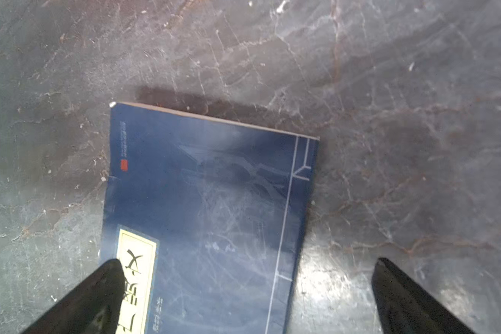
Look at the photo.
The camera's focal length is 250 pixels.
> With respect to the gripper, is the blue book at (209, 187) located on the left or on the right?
left
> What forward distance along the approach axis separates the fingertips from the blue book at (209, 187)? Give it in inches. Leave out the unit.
2.2
